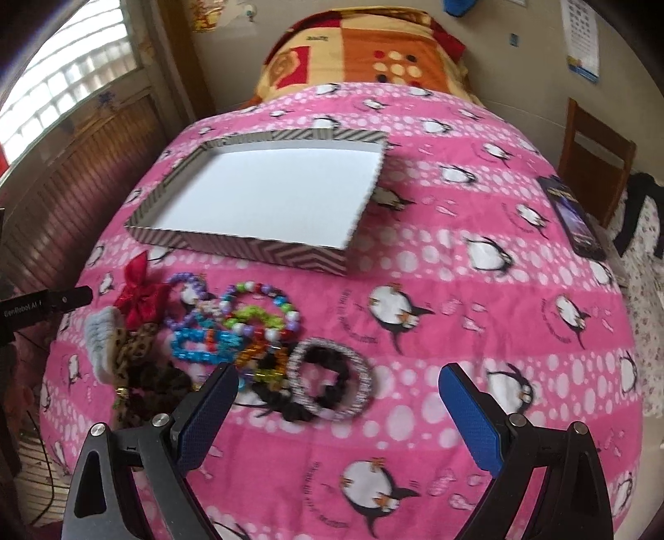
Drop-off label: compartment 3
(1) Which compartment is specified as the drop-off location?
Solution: Compartment 3
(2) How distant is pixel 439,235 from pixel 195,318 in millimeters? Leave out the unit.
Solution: 249
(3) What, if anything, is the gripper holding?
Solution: Nothing
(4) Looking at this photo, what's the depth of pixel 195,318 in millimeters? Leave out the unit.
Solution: 211
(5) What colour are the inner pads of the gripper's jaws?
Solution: Blue
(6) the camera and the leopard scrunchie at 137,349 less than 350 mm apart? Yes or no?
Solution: yes
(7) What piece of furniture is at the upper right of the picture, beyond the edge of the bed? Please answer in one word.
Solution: Chair
